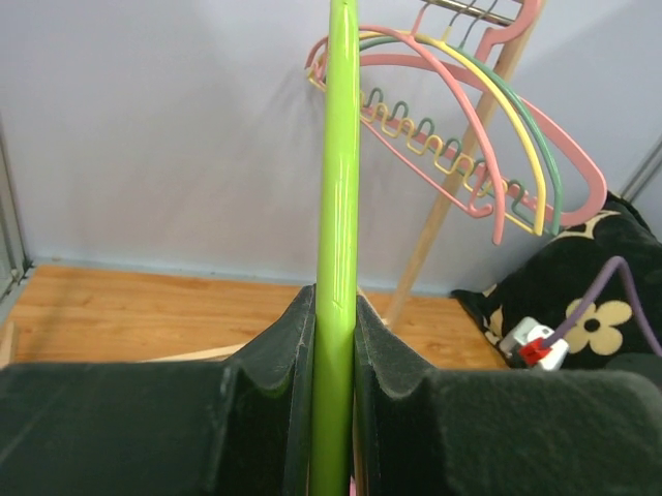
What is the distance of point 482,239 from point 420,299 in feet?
0.644

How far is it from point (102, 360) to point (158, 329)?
0.095 m

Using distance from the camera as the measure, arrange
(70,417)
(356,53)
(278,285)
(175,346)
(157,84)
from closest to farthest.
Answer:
(70,417) → (356,53) → (157,84) → (175,346) → (278,285)

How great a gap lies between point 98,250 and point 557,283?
859 millimetres

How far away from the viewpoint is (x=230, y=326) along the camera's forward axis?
2.341 ft

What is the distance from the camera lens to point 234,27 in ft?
1.877

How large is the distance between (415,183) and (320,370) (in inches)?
28.46

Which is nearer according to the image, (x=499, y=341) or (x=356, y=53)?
(x=356, y=53)

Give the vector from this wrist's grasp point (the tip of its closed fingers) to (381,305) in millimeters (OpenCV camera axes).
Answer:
(96, 98, 728)

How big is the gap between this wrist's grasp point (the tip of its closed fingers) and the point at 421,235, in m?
0.538

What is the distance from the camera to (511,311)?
0.821 metres

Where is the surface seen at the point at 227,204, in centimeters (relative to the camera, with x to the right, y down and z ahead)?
(-20.2, -8.7, 74.0)

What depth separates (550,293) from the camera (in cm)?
75.0

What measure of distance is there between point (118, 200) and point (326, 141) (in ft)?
2.246

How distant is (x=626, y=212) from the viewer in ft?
2.708

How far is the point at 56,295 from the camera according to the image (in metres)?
0.663

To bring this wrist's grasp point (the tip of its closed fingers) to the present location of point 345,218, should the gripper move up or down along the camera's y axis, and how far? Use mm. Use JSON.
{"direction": "up", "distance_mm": 28}

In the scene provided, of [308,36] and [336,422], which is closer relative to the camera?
[336,422]

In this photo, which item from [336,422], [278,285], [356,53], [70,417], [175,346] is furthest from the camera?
[278,285]

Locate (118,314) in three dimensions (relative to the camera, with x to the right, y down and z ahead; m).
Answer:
(-0.363, 0.105, 0.666)

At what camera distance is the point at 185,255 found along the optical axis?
2.597ft

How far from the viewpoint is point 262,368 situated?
0.078m

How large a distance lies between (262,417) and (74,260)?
2.772 feet

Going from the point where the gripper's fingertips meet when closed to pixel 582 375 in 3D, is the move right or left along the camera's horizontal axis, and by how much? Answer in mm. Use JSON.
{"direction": "right", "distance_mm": 22}

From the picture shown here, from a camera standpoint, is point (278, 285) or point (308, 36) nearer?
point (308, 36)

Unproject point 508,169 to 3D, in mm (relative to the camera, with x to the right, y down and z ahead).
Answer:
(348, -166, 817)

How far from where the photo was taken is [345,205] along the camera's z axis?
118 mm
